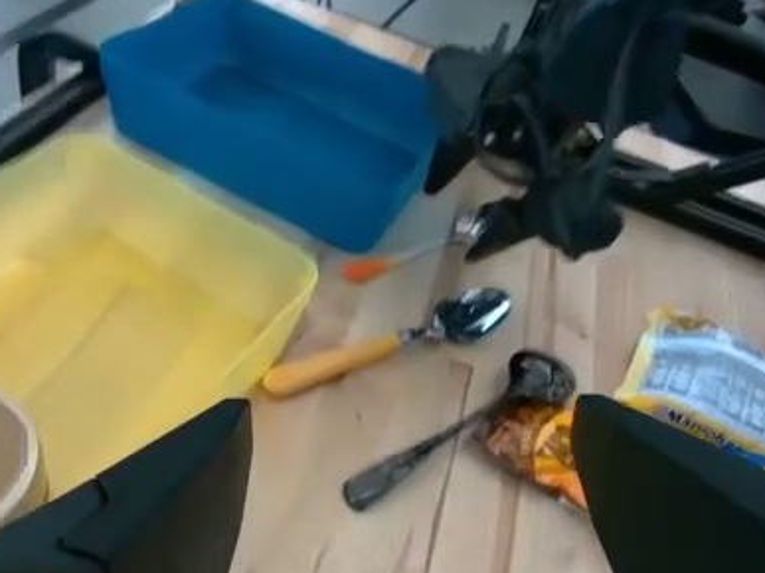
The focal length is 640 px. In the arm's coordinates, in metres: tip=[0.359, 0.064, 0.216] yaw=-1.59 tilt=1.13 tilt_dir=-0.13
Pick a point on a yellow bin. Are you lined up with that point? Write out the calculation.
Yellow bin: pixel (78, 291)
Where the gripper would land if lowered vertically: below the image
Offset right in the image ≈ -0.137 m
Offset up in the image ≈ 0.224 m
Image right, in the arm's axes = (cos(yaw), sin(yaw)) = (cos(-1.59), sin(-1.59)) = (-0.019, -1.000)
Image up, in the arm's axes = (-sin(yaw), cos(yaw)) = (1.000, -0.019)
Move = offset right × image right + offset up × image up = -0.137 × (-0.019, -1.000) + 0.224 × (1.000, -0.019) = (0.227, 0.133) m
Goal = tip + move = (0.359, 0.064) + (0.227, 0.133) = (0.586, 0.197) m
Length of the move = √(0.227² + 0.133²) = 0.263 m
Lined up (within 0.02 m)? 0.263 ≥ 0.02, so no
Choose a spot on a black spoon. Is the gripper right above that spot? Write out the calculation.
Black spoon: pixel (542, 380)
Where the gripper would land if lowered vertically: below the image
Offset right in the image ≈ 0.171 m
Offset up in the image ≈ 0.205 m
Image right, in the arm's axes = (cos(yaw), sin(yaw)) = (cos(-1.59), sin(-1.59)) = (-0.019, -1.000)
Image up, in the arm's axes = (-sin(yaw), cos(yaw)) = (1.000, -0.019)
Move = offset right × image right + offset up × image up = 0.171 × (-0.019, -1.000) + 0.205 × (1.000, -0.019) = (0.202, -0.175) m
Goal = tip + move = (0.359, 0.064) + (0.202, -0.175) = (0.561, -0.111) m
Length of the move = √(0.202² + (-0.175)²) = 0.267 m
Lined up (within 0.02 m)? 0.267 ≥ 0.02, so no
